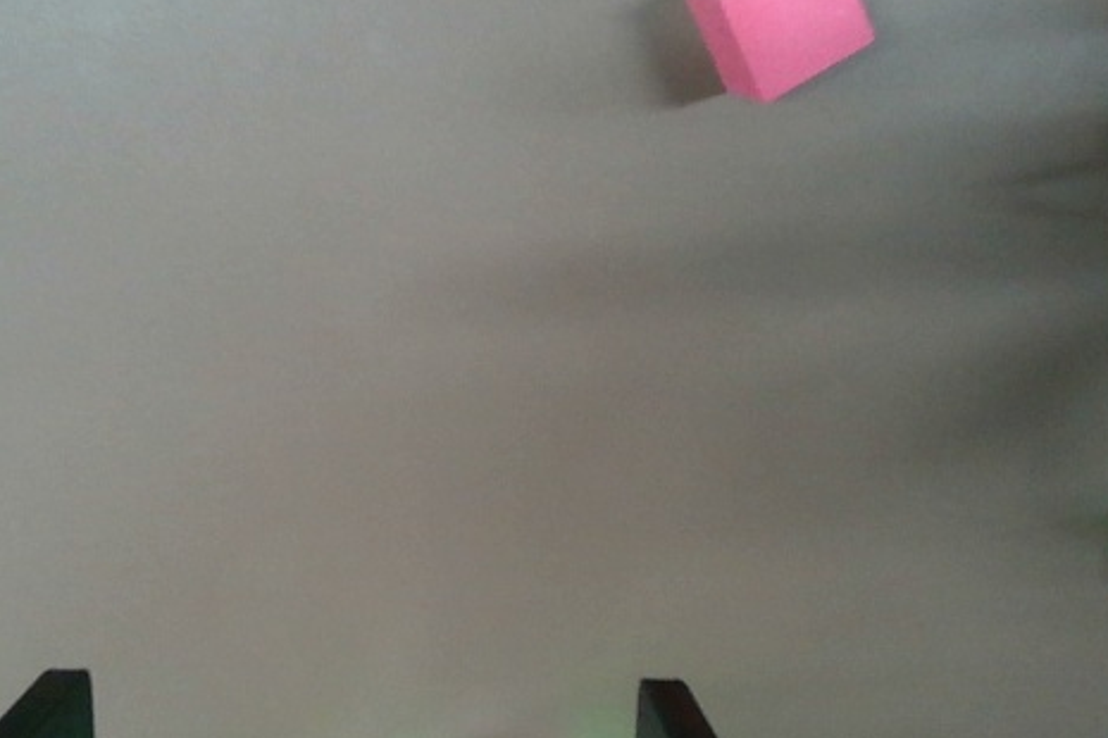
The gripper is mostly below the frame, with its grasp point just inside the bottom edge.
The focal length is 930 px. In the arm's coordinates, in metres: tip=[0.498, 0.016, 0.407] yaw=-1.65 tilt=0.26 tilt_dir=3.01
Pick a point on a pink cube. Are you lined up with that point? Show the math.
Pink cube: at (780, 15)
Going straight down, the gripper lands at: (415, 248)
Error right in the picture ≈ 0.180 m
Error up in the picture ≈ 0.127 m
Picture right, in the arm's axes = (cos(yaw), sin(yaw)) = (cos(-1.65), sin(-1.65)) = (-0.079, -0.997)
Picture up, in the arm's axes = (-sin(yaw), cos(yaw)) = (0.997, -0.079)
Move = error right · picture right + error up · picture up = 0.180 · (-0.079, -0.997) + 0.127 · (0.997, -0.079) = (0.112, -0.189) m
Target = tip + move = (0.498, 0.016) + (0.112, -0.189) = (0.610, -0.173) m
Distance to move = √(0.112² + (-0.189)²) = 0.220 m
Lined up (within 0.02 m)? 0.220 ≥ 0.02, so no
